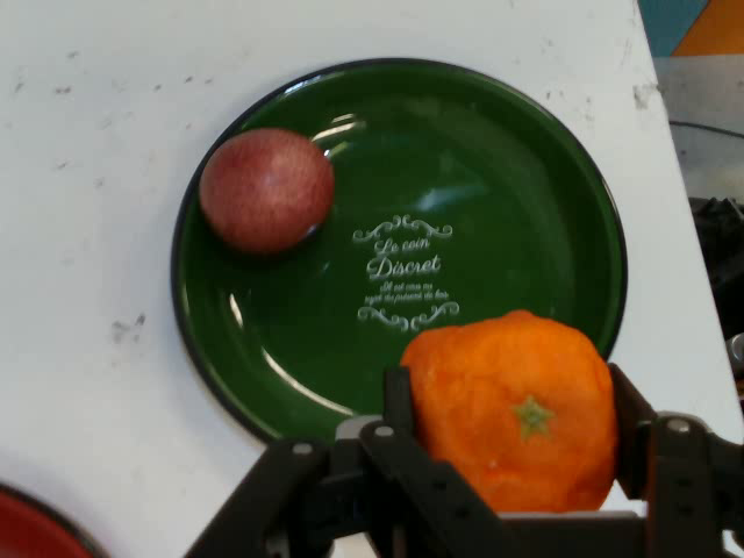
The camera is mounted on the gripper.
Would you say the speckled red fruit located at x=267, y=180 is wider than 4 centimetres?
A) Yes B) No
A) Yes
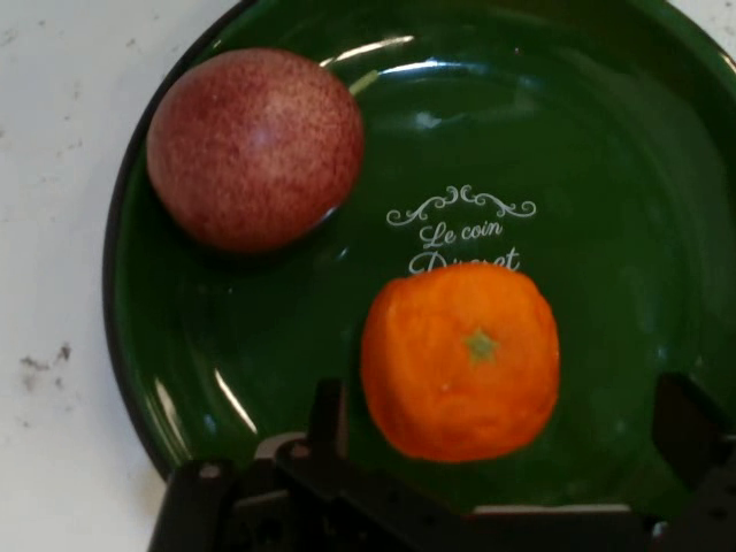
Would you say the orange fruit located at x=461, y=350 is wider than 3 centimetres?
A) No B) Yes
B) Yes
